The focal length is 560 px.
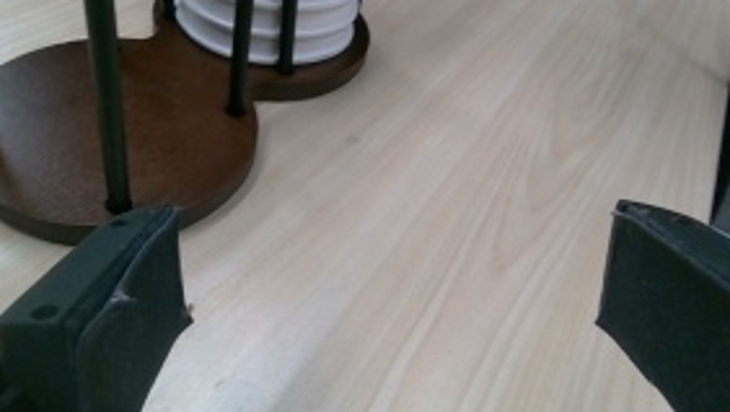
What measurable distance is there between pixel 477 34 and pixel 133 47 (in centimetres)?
19.8

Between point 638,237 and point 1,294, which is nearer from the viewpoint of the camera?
point 638,237

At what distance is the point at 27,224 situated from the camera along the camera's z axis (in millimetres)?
170

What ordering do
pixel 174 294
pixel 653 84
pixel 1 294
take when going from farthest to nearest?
pixel 653 84 → pixel 1 294 → pixel 174 294

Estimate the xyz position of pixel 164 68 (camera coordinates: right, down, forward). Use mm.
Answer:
(-84, -58, 229)

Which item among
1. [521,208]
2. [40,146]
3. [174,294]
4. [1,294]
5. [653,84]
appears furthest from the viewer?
[653,84]

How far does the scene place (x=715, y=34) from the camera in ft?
1.364

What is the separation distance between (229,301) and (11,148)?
0.300 feet

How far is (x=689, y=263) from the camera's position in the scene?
7.7 centimetres

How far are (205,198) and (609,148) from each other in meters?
0.201

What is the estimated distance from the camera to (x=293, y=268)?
0.627 ft

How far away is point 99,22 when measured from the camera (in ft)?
0.405

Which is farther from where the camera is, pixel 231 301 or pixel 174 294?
pixel 231 301

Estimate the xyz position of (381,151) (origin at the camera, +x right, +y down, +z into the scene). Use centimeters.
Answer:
(0.7, -2.4, 24.3)

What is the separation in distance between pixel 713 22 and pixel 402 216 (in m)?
0.359

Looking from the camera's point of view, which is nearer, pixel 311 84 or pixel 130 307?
pixel 130 307

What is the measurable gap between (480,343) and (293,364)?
0.063 metres

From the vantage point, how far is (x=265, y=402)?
15.8 centimetres

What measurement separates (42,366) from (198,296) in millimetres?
115

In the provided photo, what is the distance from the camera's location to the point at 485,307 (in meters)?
0.199

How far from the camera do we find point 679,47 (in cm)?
38.7

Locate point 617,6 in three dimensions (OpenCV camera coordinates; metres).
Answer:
(0.183, -0.145, 0.413)

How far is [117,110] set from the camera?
0.477 feet
